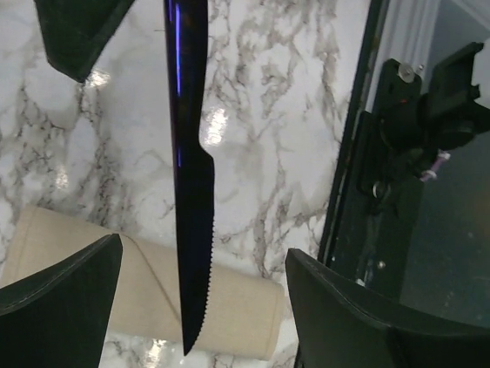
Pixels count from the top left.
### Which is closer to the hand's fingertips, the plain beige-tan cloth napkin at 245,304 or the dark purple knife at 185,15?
the dark purple knife

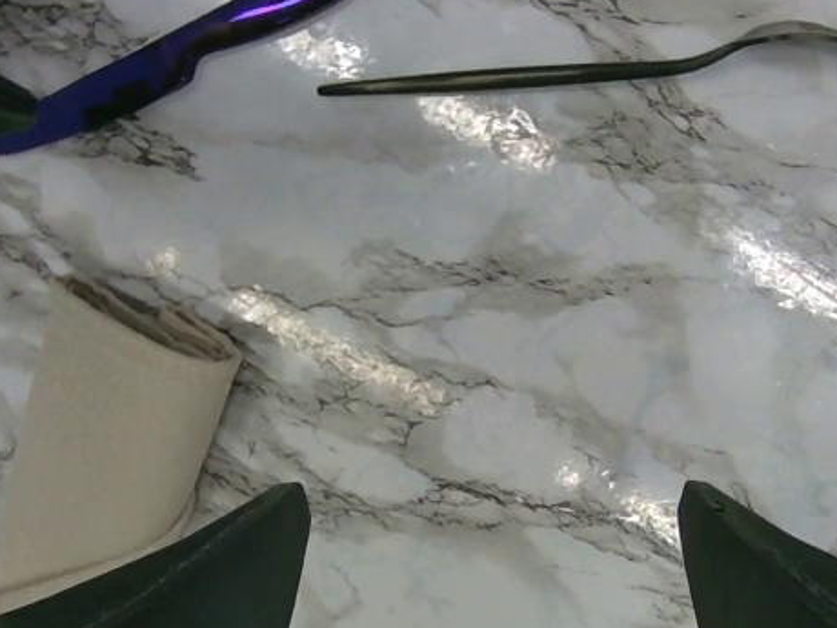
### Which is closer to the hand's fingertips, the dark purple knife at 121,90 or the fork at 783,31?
the fork

